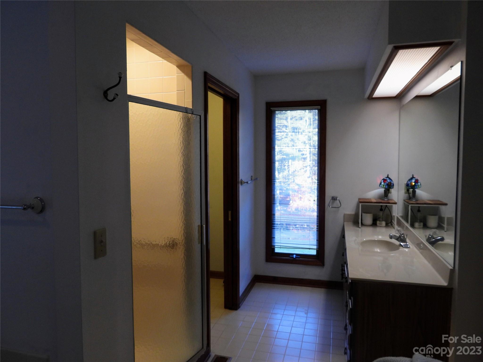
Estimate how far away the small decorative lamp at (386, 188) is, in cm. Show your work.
Opposite edges: (392, 180), (383, 199)
Real span ≈ 21.7 cm
Apparent span = √((392 - 383)² + (199 - 180)²) = 21 px
Focal length ≈ 330 px
Distance = focal length · real span / apparent span = 330 · 21.7 / 21 = 341.0 cm
